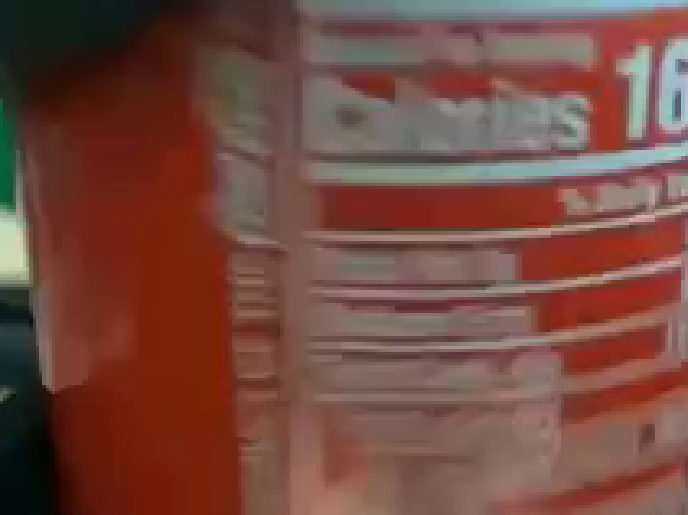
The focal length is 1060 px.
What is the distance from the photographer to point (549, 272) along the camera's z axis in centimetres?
6.8

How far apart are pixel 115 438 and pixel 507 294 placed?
0.104 ft

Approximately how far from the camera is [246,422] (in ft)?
0.23

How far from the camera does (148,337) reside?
0.238ft

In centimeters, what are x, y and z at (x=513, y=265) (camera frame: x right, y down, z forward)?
(1.1, 0.1, 6.7)

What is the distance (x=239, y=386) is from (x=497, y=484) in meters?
0.02

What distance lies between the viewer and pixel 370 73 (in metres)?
0.06

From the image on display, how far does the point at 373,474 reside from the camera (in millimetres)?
71

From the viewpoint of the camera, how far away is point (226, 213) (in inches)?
2.57

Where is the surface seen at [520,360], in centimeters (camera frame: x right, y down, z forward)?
(1.2, 0.7, 7.0)

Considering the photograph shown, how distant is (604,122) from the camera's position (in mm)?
65

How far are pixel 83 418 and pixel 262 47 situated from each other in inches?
1.42

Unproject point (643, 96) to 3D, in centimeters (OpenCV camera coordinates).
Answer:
(1.9, -1.0, 6.5)

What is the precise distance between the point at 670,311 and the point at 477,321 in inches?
0.61

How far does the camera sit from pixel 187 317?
7.0 cm

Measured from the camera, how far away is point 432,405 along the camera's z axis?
7.0 cm

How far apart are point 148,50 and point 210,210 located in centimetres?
1.0

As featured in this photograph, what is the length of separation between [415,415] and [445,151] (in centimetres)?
1.8
